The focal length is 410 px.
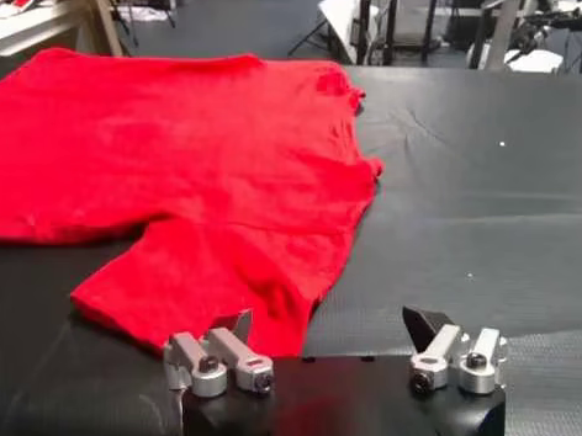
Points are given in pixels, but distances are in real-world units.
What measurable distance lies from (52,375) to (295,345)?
5.58 inches

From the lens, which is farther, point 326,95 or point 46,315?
point 326,95

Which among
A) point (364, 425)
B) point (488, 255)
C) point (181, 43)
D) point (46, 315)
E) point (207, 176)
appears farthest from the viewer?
point (181, 43)

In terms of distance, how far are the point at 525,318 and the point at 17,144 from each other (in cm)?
51.4

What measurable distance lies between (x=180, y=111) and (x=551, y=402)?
0.472 metres

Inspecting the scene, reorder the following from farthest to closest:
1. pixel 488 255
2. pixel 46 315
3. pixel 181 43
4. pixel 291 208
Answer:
1. pixel 181 43
2. pixel 291 208
3. pixel 488 255
4. pixel 46 315

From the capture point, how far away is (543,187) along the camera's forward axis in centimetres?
37.5

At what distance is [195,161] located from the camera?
417mm

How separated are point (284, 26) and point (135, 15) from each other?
5.190 feet

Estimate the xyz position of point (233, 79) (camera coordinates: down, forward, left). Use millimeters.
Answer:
(-202, 596, 83)

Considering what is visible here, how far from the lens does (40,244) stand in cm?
33.0

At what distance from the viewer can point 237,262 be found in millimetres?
286

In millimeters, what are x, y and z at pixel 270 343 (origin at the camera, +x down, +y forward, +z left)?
(75, 243, 12)

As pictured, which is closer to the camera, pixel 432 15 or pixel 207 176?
pixel 207 176

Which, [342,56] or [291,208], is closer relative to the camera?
[291,208]

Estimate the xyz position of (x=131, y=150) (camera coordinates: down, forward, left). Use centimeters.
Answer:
(-7.1, 43.5, 16.8)

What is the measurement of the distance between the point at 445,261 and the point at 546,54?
9.273ft

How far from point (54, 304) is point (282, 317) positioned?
0.158 meters

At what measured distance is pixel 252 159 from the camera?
0.417 meters

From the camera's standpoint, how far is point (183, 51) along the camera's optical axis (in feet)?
11.383

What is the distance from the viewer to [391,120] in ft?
1.613

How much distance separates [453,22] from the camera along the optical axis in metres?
3.418

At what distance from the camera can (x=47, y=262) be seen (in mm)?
313
